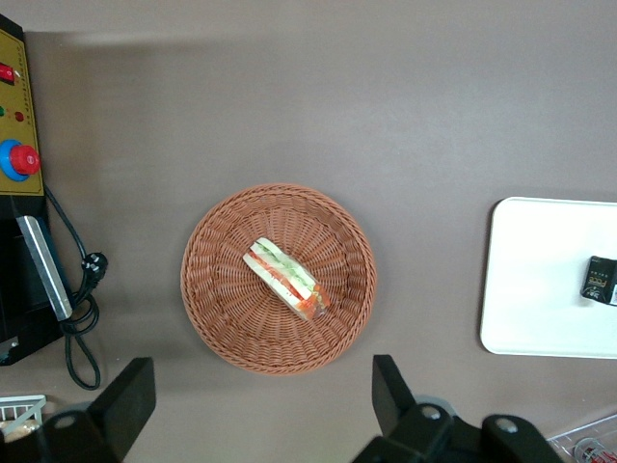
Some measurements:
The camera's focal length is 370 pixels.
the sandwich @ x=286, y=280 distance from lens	513mm
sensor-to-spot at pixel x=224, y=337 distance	584mm
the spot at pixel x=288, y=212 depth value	595mm
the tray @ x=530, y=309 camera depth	633mm
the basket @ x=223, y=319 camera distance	601mm
